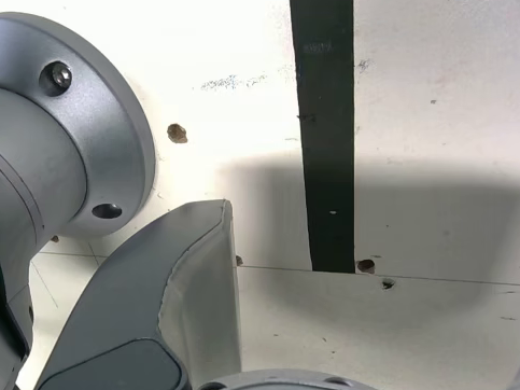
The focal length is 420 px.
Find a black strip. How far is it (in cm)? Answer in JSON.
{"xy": [320, 5], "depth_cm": 13.4}
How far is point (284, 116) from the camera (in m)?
0.16
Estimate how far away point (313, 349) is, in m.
0.24
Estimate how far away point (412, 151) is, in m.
0.15
